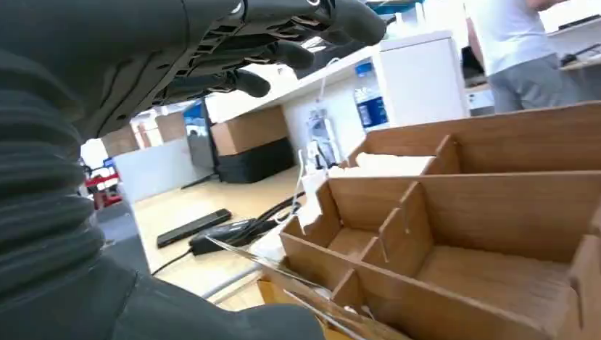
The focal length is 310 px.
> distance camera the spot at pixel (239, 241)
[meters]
0.461
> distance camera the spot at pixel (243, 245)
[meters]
0.464
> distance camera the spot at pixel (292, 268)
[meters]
0.272
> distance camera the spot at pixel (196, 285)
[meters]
0.406
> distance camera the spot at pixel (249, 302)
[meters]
0.329
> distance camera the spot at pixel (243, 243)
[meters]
0.463
